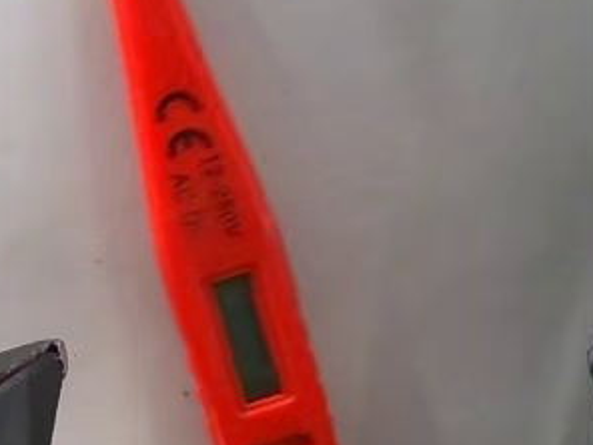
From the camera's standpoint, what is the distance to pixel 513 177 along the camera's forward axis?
0.125 meters

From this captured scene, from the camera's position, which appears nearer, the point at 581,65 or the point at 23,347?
the point at 23,347

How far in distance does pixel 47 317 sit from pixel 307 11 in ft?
0.191

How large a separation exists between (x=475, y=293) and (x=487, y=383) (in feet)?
0.050

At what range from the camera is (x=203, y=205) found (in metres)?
0.105

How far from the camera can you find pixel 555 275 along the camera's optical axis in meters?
0.127

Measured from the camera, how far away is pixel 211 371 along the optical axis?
108mm

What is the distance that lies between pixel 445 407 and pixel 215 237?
1.94 inches

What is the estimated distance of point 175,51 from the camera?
103 mm

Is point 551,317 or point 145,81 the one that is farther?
point 551,317

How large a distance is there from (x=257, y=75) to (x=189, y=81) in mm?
16

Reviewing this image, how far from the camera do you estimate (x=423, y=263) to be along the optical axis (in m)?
0.124

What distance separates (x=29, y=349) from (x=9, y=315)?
0.071 ft

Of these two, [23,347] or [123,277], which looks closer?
[23,347]

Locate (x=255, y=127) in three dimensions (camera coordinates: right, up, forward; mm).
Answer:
(-6, 13, 117)

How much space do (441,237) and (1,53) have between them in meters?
0.069

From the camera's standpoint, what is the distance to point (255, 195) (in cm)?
10.7

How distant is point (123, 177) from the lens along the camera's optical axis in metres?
0.115

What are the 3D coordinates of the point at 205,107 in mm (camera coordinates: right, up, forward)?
(-12, 15, 104)

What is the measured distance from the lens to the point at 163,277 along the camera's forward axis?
10.7 cm

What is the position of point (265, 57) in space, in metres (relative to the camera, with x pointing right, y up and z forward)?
(-0.005, 0.023, 0.116)
